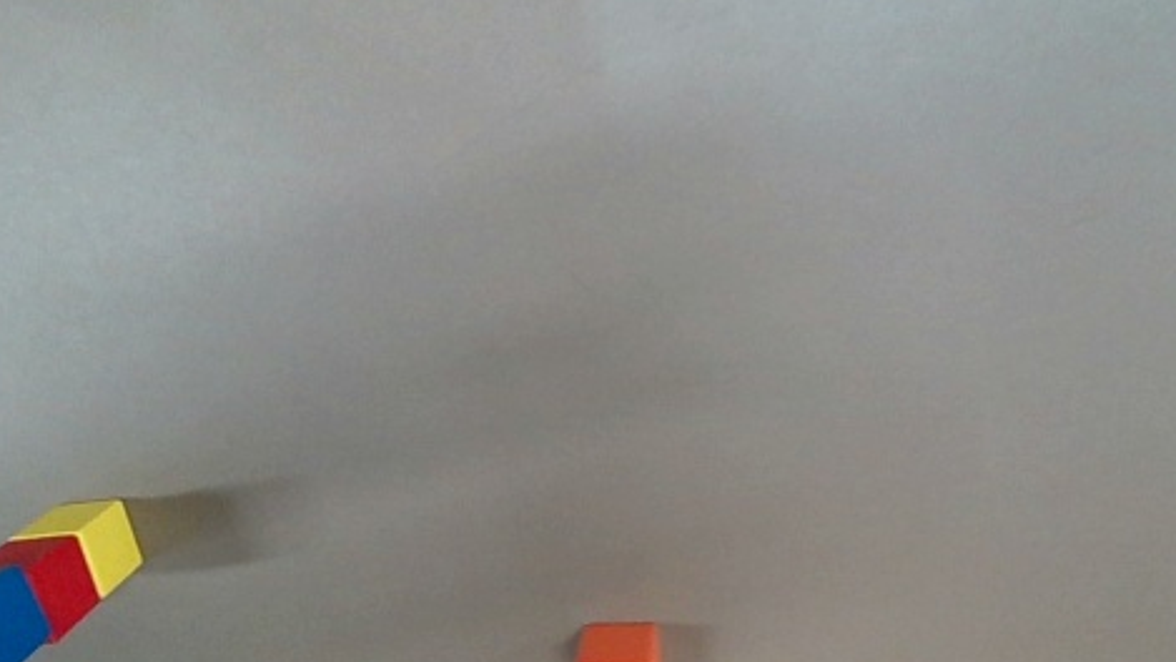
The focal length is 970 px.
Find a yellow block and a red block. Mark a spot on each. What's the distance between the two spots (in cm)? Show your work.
Yellow block: at (99, 525), depth ≈ 62.0 cm
Red block: at (56, 562), depth ≈ 57.9 cm
Difference across the image ≈ 1.8 cm
Depth difference = 62.0 − 57.9 = 4.1 cm
Total distance = √(difference across the image² + depth difference²) = √(1.8² + 4.1²) = 4.5 cm
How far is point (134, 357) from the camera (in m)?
0.61
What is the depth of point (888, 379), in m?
0.59
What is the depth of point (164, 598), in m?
0.67
